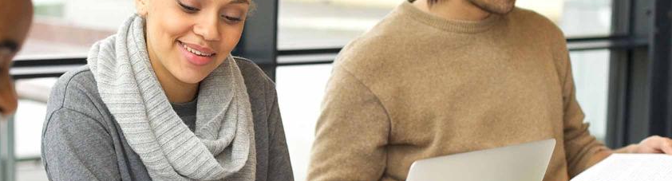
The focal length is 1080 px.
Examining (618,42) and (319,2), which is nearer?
(319,2)

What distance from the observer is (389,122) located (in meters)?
2.17

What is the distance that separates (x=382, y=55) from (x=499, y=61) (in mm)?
292

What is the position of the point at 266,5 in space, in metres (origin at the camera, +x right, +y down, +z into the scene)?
(-0.18, -0.22, 2.80)

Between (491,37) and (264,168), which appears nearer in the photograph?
(264,168)

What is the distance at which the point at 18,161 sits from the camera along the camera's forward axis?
3276mm

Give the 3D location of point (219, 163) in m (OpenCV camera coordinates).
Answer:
(-0.19, 0.12, 1.77)

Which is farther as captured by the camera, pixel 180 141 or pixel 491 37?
pixel 491 37

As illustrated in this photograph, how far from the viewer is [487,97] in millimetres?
2312

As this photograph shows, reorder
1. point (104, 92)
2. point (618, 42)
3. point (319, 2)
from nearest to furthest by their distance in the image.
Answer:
point (104, 92) → point (319, 2) → point (618, 42)

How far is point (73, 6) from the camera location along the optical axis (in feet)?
9.39

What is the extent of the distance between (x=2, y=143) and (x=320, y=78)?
1005mm

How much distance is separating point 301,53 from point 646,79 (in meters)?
1.37

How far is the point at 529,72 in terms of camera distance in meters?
2.38

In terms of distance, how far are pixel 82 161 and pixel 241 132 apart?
307 millimetres

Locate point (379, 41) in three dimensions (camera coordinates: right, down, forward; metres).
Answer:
(0.09, -0.10, 2.24)

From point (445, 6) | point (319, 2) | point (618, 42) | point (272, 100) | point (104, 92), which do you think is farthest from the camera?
point (618, 42)

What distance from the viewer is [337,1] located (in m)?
3.22

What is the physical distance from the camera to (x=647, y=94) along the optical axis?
3.80 m

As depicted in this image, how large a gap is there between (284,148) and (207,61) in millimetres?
276

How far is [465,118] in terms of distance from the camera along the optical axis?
228cm

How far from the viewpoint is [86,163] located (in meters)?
1.62

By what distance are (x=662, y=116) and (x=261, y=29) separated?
1.67 m
